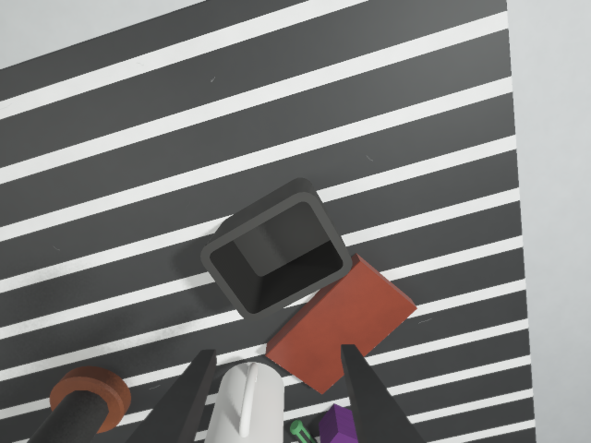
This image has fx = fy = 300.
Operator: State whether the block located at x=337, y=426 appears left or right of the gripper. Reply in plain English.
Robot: To center on the block located at x=337, y=426, the arm must translate right.
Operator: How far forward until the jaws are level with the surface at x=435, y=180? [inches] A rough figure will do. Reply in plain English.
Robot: Along the gripper's pointing direction, the surface at x=435, y=180 lies ahead of the fingertips by 7 in.
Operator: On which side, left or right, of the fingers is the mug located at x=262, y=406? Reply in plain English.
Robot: The lateral correction needed for the mug located at x=262, y=406 is to the left.
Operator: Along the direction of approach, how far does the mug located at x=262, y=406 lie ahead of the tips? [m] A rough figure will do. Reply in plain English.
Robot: To be level with the mug located at x=262, y=406, the gripper must still advance 0.13 m.
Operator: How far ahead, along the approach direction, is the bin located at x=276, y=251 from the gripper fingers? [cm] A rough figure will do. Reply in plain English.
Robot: Counting only the direction the gripper points, the bin located at x=276, y=251 is ahead of the jaw tips by 18 cm.
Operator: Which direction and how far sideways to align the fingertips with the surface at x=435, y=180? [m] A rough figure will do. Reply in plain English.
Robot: The side-to-side move that centers the gripper on the surface at x=435, y=180 is 0.16 m to the right.
